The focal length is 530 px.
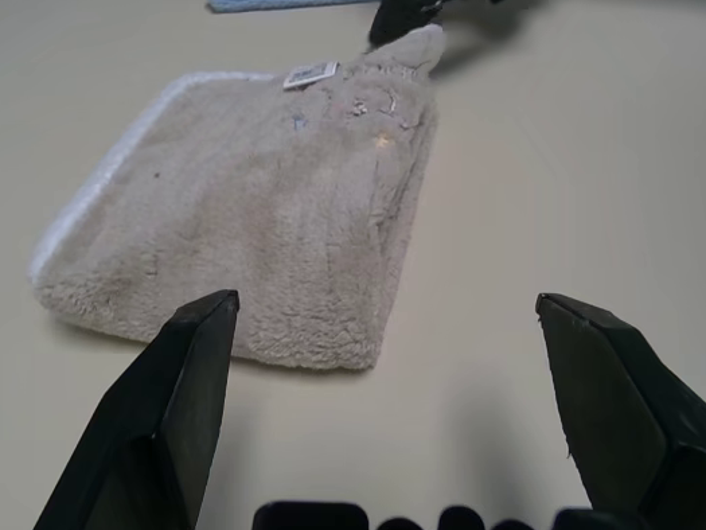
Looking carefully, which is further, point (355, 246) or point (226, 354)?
point (355, 246)

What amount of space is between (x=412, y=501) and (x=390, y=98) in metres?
0.155

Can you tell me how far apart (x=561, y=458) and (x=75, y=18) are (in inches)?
20.34

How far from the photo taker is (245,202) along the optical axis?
194 millimetres

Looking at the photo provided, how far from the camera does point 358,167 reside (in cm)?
19.7

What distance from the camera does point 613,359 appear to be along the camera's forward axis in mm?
91

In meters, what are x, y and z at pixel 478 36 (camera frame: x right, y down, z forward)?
(0.081, -0.147, 0.342)

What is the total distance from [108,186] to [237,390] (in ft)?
0.349

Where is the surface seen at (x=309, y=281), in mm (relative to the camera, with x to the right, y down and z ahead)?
(-15, 6, 180)

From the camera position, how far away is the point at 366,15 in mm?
386

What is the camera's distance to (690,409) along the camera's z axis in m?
0.080

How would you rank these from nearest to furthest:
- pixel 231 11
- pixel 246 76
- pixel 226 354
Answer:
pixel 226 354, pixel 246 76, pixel 231 11

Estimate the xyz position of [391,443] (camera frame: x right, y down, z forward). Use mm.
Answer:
(12, 56, 170)

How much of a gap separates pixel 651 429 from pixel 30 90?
434 mm

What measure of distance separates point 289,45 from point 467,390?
11.20 inches

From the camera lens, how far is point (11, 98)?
1.215ft

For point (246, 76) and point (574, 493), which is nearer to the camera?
point (574, 493)

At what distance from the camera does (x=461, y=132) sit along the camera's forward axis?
0.275 metres

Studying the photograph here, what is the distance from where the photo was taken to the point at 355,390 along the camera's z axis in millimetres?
185

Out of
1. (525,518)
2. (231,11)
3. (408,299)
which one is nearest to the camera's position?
(525,518)

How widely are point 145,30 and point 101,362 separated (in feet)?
1.071

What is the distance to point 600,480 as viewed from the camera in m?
0.093

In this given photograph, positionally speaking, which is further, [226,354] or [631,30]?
[631,30]
